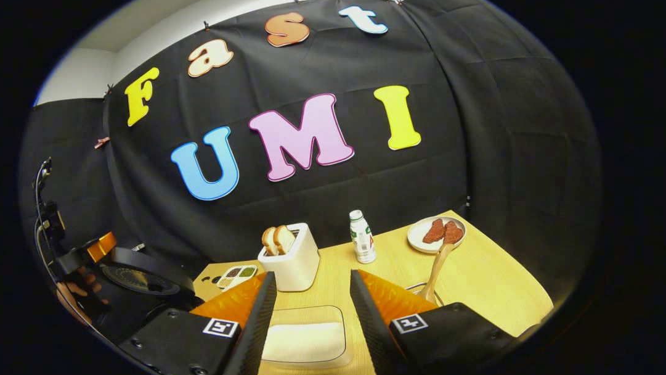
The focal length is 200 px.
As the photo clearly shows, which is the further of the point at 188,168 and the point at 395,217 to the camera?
the point at 395,217

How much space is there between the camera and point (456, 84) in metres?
0.679

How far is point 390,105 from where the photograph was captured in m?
0.717

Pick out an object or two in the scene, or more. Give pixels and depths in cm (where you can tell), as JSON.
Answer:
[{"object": "wooden spoon", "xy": [438, 264], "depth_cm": 32.4}, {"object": "white toaster", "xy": [291, 261], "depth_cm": 49.6}, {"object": "wooden table", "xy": [487, 292]}, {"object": "small bottle", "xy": [362, 237], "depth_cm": 57.2}, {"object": "small divided dish", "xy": [238, 276], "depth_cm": 63.8}, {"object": "open rice cooker", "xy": [139, 275]}]

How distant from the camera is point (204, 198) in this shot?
0.720 meters

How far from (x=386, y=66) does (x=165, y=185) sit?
1146mm

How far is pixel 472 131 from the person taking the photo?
2.394ft

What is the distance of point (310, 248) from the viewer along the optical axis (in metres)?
0.629

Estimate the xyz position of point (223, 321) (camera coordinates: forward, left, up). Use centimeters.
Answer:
(6.2, 4.9, -7.3)

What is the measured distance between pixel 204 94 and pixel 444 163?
110.3 cm

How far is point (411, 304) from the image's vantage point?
88mm

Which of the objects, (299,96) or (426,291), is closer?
(426,291)

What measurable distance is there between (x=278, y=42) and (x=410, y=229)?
38.25 inches

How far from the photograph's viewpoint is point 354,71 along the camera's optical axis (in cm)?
66.1

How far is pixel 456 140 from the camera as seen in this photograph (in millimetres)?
796

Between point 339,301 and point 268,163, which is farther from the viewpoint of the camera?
point 268,163

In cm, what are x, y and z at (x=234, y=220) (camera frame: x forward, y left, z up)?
(76.6, 41.8, -16.3)

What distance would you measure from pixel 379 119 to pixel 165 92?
0.961 metres
